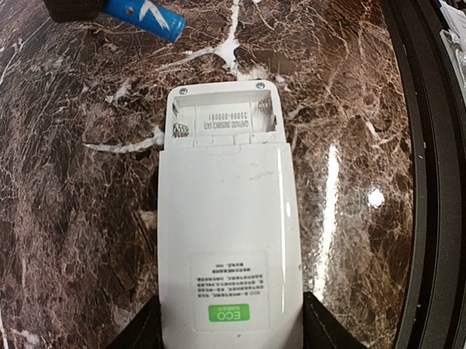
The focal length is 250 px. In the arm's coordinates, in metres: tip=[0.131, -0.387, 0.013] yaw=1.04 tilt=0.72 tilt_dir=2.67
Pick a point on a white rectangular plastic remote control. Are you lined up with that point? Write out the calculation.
White rectangular plastic remote control: at (230, 278)
Where the gripper would land if lowered vertically: (232, 307)
Gap right in the image: about 0.000 m
Gap up in the image: about 0.014 m
Image right, in the arm's axes = (cos(yaw), sin(yaw)) = (cos(1.04), sin(1.04)) = (0.506, 0.862)
Image up, in the arm's axes = (-sin(yaw), cos(yaw)) = (-0.862, 0.506)
Move = gap right * image right + gap up * image up = 0.000 * (0.506, 0.862) + 0.014 * (-0.862, 0.506) = (-0.012, 0.007) m
Goal = tip + move = (0.131, -0.387) + (-0.012, 0.007) = (0.119, -0.380) m
Length of the move = sqrt((-0.012)^2 + 0.007^2) = 0.014 m
Lined up (within 0.02 m)? 0.014 < 0.02, so yes
